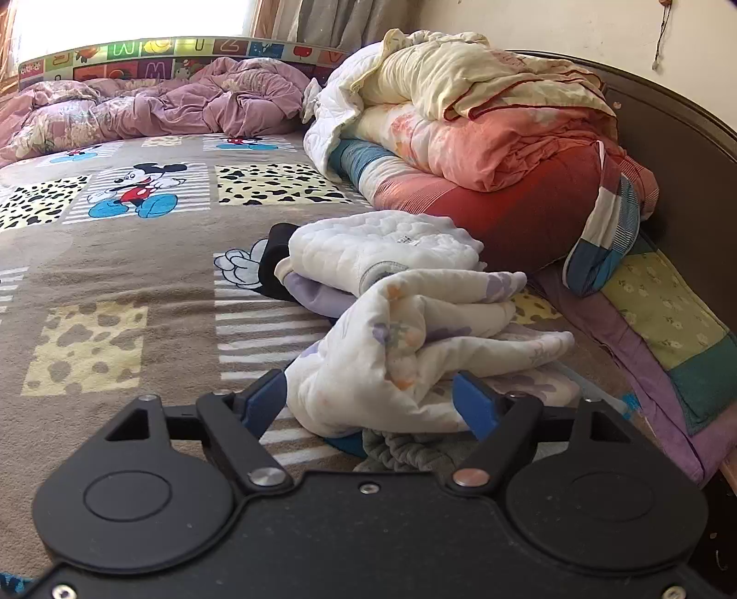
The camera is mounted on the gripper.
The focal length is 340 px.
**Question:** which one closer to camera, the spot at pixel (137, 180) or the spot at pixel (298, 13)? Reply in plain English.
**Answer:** Checking the spot at pixel (137, 180) against the spot at pixel (298, 13), the one with less depth is the spot at pixel (137, 180).

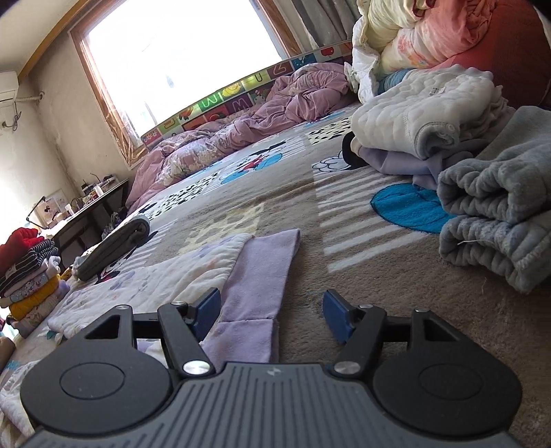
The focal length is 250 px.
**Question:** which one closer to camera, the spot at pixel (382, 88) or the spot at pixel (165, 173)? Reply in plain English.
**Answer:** Checking the spot at pixel (382, 88) against the spot at pixel (165, 173), the one with less depth is the spot at pixel (382, 88).

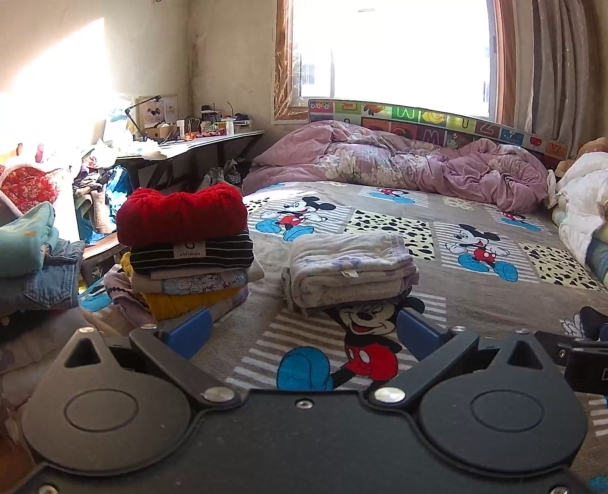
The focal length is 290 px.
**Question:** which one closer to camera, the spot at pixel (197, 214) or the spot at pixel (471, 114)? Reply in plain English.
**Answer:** Checking the spot at pixel (197, 214) against the spot at pixel (471, 114), the one with less depth is the spot at pixel (197, 214).

